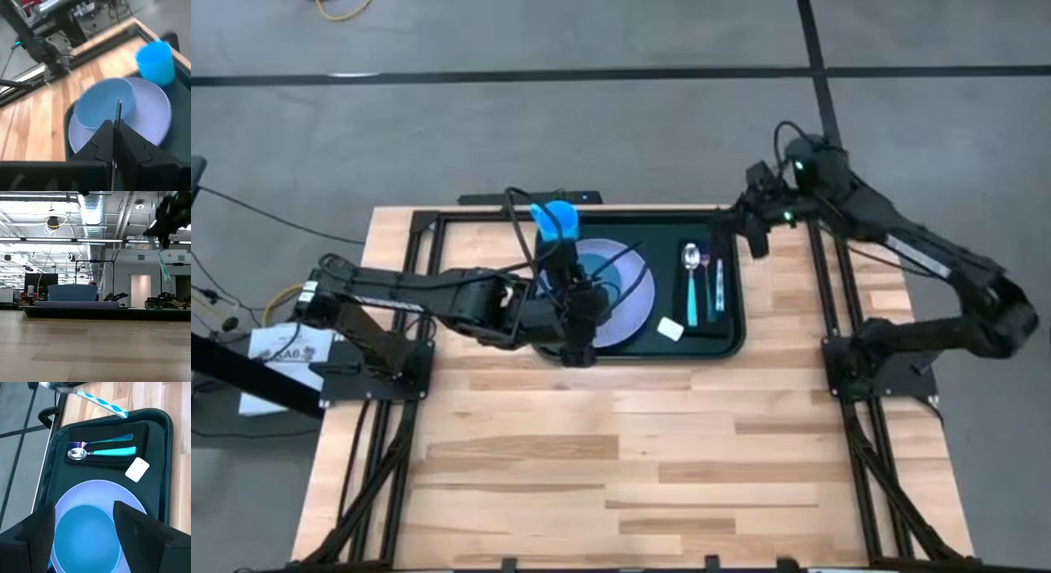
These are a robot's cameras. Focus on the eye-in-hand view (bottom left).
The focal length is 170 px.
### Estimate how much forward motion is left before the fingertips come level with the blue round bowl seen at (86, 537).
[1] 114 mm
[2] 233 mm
2

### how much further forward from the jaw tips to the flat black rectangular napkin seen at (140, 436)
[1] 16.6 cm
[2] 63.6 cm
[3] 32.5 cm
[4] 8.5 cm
3

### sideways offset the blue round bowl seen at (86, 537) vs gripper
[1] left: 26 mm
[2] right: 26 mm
2

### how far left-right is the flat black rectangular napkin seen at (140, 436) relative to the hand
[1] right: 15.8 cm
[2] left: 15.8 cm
1

